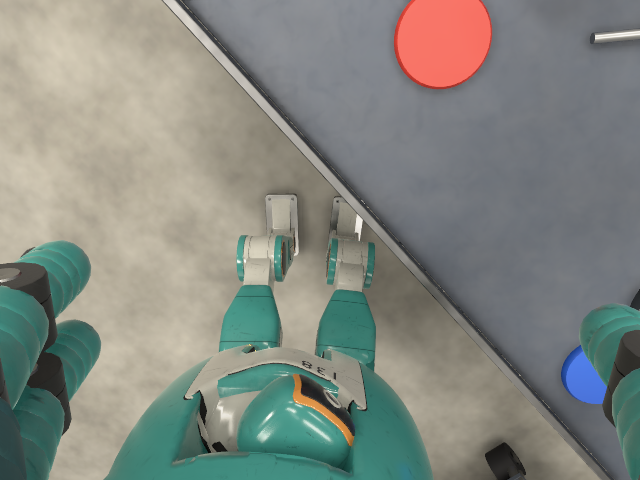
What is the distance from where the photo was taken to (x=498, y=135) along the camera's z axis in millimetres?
569

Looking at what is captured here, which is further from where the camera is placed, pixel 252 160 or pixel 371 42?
pixel 252 160

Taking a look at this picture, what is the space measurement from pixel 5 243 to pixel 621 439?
5.922 feet

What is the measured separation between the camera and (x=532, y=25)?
52.7cm

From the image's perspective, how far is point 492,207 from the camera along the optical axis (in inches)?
23.65

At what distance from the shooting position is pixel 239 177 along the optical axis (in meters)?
1.432

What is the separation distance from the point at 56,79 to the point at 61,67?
3.8cm

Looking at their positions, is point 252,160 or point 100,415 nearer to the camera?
point 252,160

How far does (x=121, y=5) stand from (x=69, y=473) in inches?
68.05

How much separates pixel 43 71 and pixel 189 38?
1.430 feet

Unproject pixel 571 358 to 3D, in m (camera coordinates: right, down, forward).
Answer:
(0.353, 0.166, 0.665)

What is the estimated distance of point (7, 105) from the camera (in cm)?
138.3

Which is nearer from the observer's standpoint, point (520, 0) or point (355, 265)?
point (520, 0)

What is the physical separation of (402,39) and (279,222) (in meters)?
0.944

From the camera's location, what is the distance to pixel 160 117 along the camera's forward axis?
1379 millimetres

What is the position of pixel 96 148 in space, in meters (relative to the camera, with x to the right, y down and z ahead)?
(-0.669, -0.274, 1.418)

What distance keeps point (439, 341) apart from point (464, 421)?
1.160ft

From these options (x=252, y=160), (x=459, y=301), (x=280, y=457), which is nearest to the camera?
(x=280, y=457)

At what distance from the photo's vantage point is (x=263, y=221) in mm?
1478

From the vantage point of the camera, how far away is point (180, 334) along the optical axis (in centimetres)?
163.3

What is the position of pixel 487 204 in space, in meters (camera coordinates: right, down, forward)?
(0.212, -0.045, 0.600)

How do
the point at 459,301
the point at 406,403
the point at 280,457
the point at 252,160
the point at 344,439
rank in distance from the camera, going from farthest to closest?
the point at 406,403 → the point at 252,160 → the point at 459,301 → the point at 344,439 → the point at 280,457

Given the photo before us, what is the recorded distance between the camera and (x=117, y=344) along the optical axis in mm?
1657
